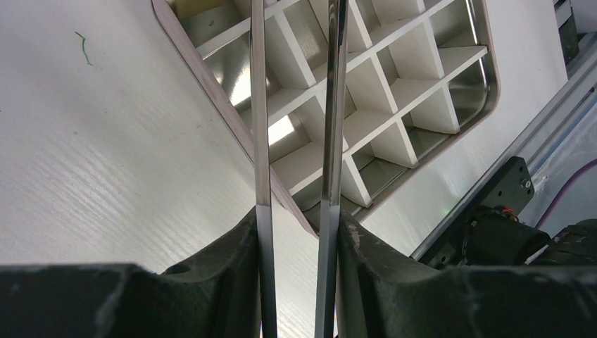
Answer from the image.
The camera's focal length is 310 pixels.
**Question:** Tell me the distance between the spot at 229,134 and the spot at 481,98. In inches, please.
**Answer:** 7.6

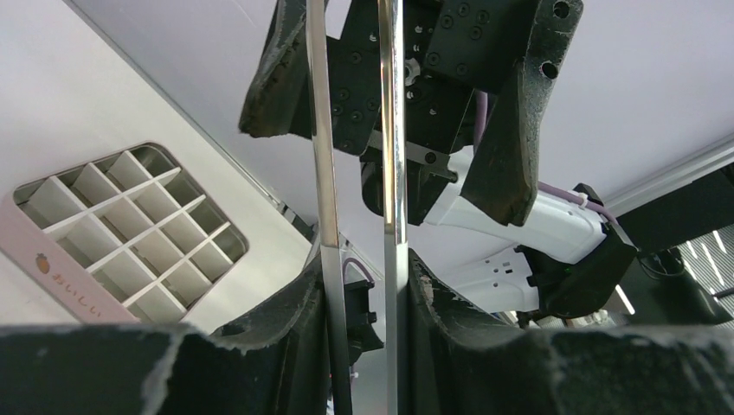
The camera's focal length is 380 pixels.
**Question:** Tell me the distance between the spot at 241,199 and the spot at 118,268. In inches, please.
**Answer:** 10.9

